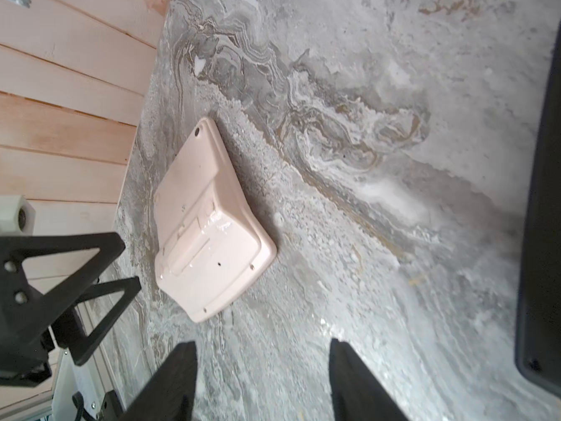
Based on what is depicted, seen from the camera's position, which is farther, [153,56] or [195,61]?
[153,56]

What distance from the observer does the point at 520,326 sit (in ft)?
0.389

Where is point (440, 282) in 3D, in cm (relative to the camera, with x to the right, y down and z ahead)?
(7.8, 3.3, 14.4)

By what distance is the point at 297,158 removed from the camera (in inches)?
7.81

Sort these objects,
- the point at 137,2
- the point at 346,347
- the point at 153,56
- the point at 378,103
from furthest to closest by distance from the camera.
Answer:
1. the point at 153,56
2. the point at 137,2
3. the point at 378,103
4. the point at 346,347

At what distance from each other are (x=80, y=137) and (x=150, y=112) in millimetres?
128

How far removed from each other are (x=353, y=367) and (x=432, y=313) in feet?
0.281

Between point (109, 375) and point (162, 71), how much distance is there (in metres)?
0.394

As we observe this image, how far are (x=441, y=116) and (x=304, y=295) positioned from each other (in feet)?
0.420

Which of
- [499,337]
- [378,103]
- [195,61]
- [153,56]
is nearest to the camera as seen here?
[499,337]

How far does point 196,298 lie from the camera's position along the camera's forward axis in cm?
24.4

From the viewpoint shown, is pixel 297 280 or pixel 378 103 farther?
pixel 297 280

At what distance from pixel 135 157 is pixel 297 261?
280 mm

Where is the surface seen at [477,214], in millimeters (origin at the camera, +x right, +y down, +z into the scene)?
(90, 1, 135)

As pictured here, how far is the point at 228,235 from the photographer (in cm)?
20.5

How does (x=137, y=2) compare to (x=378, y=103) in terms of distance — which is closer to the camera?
(x=378, y=103)

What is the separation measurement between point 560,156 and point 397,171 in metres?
0.063

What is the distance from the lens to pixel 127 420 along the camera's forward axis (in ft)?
0.201

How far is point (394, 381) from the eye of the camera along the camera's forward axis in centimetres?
15.8

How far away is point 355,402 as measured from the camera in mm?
76

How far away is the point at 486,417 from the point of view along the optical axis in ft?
0.440

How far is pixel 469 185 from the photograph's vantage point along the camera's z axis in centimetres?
13.7

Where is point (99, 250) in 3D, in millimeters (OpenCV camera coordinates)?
(-122, 25, 183)
